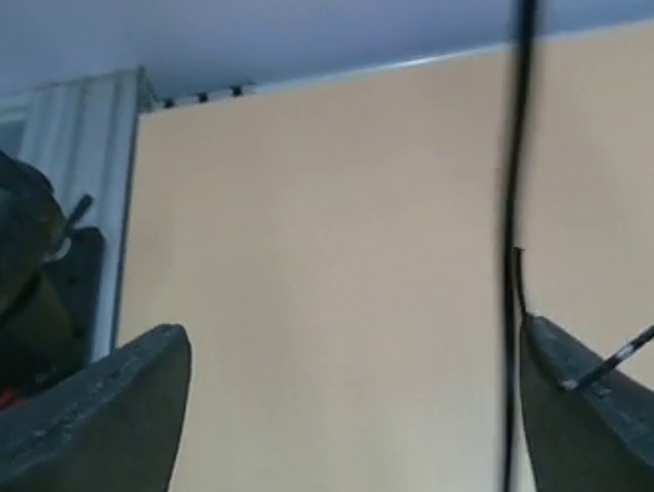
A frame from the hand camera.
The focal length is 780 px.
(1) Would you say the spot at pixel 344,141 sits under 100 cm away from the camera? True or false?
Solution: True.
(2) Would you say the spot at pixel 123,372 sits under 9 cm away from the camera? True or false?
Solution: False.
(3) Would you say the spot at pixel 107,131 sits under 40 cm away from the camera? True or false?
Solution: False.
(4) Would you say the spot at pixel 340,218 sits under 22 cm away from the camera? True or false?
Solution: False.
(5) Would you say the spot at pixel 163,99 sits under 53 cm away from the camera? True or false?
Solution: False.
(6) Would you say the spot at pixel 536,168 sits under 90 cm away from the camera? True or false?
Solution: True.
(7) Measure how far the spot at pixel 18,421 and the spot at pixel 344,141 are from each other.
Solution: About 49.1 cm.
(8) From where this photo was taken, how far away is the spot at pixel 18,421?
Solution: About 9.7 cm.
